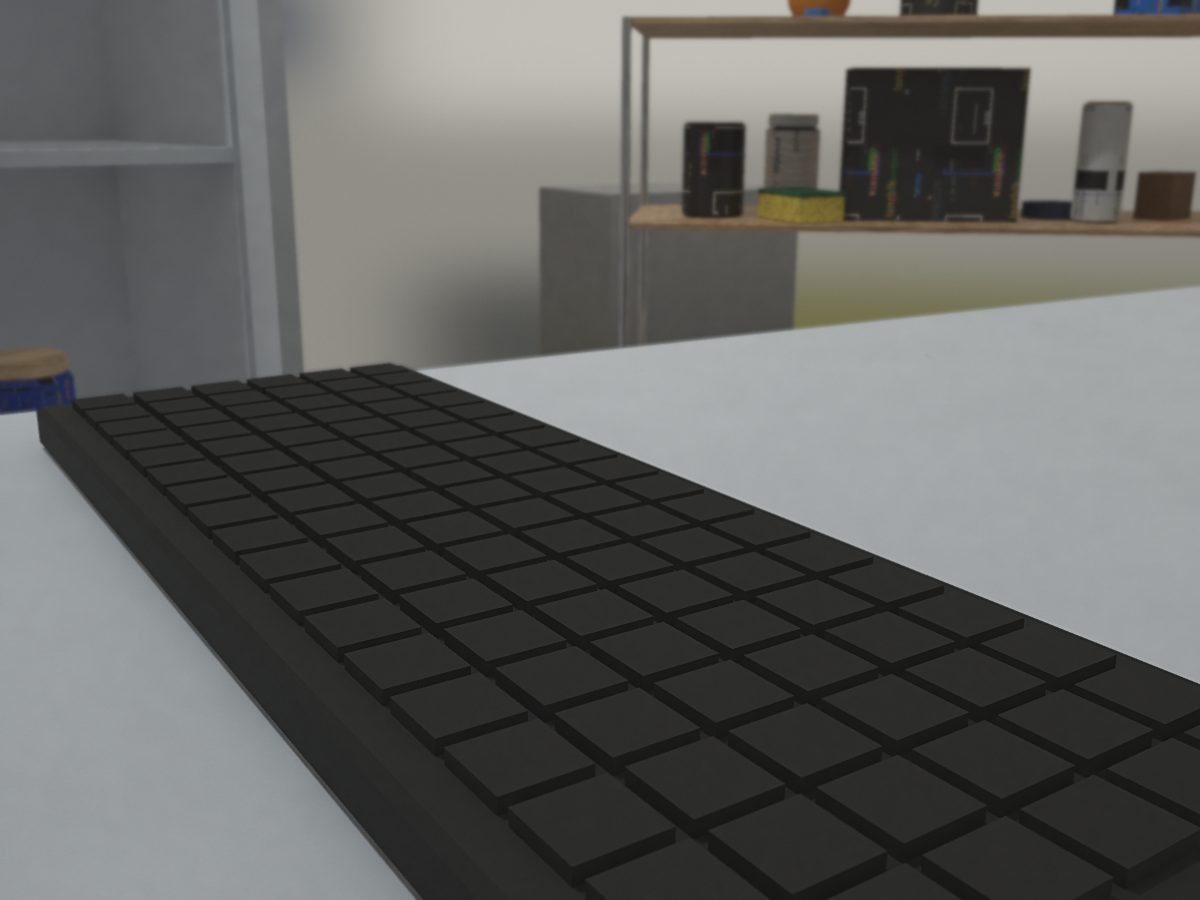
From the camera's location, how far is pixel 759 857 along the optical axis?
0.15m

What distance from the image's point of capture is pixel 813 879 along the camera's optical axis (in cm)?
14.7

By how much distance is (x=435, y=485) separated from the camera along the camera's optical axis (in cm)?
30.3

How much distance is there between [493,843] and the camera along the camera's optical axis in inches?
6.27

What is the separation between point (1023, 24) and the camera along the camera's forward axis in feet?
4.27

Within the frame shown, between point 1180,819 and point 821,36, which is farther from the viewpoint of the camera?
point 821,36

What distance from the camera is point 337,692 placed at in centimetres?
20.1

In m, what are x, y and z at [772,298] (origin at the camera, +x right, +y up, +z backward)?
(0.421, 0.370, -2.960)

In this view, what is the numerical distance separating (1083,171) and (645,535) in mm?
1267

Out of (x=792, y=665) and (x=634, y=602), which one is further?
(x=634, y=602)

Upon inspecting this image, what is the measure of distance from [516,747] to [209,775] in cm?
5.9

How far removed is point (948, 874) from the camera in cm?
14.9

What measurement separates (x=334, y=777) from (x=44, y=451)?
0.25 metres

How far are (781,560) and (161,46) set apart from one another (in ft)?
3.54

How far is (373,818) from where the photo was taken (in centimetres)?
17.9

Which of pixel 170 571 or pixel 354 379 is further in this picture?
pixel 354 379

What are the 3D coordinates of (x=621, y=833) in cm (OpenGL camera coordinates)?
(0.3, -4.9, -15.6)
